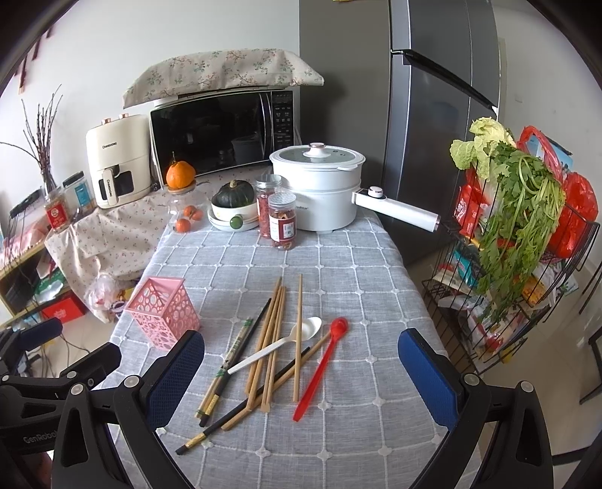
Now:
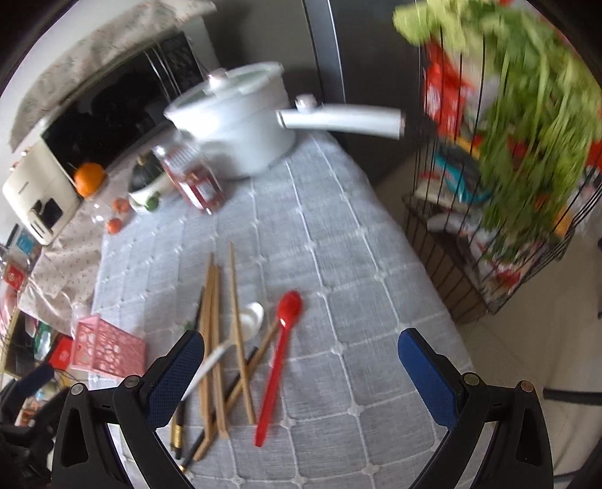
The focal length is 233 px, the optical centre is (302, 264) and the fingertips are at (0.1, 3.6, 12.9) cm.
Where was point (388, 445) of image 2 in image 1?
[398, 433]
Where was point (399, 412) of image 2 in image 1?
[408, 410]
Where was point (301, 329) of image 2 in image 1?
[345, 342]
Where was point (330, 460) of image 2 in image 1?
[353, 440]
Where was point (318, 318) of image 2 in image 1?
[358, 338]
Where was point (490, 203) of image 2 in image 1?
[482, 277]
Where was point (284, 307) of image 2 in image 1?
[335, 326]
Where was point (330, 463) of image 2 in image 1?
[353, 443]
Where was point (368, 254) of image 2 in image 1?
[398, 306]
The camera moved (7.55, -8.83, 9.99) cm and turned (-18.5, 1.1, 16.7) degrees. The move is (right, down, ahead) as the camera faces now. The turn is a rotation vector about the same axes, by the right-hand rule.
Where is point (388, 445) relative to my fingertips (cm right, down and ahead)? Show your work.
Same point in image 1: (398, 433)
Lens distortion: too large to triangulate
Depth ≈ 16.6 cm
Right of the camera ≈ 8.4 cm
Down from the camera ≈ 17.8 cm
Offset = (right, down, depth) - fingertips = (8.4, 17.8, 16.6) - (0.1, 3.6, 12.9) = (8.3, 14.2, 3.7) cm
Between the fingers? no
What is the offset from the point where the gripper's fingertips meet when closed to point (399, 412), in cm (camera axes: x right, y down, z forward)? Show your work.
Same point in image 1: (408, 410)
Lens distortion: noticeable, but triangulation still works here
With the camera's turn undone = (408, 410) rotated by (18.5, -1.1, -16.7) degrees = (414, 290)
Parallax in y = 290 - 412 = -122 px
Pixels from centre = 290 - 264 = 26 px
Depth = (focal length · move down - pixels from centre · move ahead) / parallax = (233 · (-8.83) - 26 · 9.99) / (-122) = (-2057.39 - 259.74) / (-122) = -2317.13 / (-122) = 19.0 cm
Right of the camera ≈ 10.1 cm
Down from the camera ≈ 15.4 cm
Offset = (right, down, depth) - fingertips = (10.1, 15.4, 19.0) - (0.1, 3.6, 12.9) = (10.0, 11.8, 6.1) cm
Between the fingers? no
